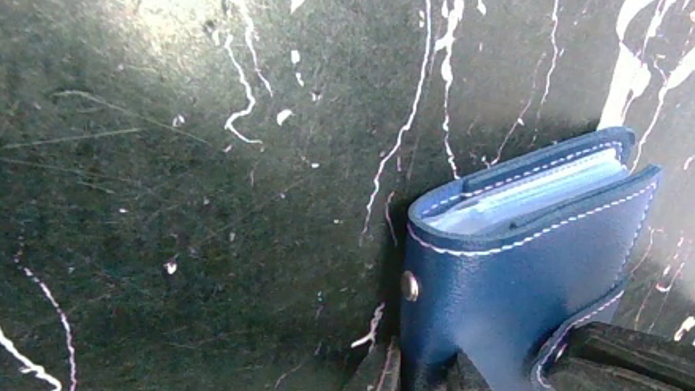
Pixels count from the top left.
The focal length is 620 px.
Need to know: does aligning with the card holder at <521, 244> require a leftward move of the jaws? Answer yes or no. No
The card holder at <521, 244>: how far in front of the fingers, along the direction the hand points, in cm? The card holder at <521, 244> is 0.6 cm ahead.
